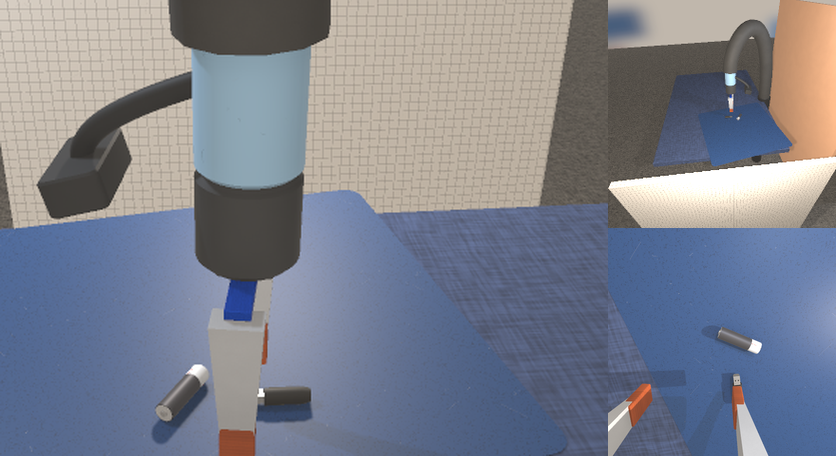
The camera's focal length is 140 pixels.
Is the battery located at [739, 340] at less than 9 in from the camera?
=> Yep
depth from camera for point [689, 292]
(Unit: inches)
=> About 6.4 in from the camera.
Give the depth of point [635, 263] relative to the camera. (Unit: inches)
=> About 6.1 in.
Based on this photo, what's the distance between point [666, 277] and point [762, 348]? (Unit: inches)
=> Straight line: 5.4 in.
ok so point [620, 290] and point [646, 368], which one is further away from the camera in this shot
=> The farther one is point [646, 368].
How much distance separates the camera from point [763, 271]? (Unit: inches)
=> It's 6.2 in away.
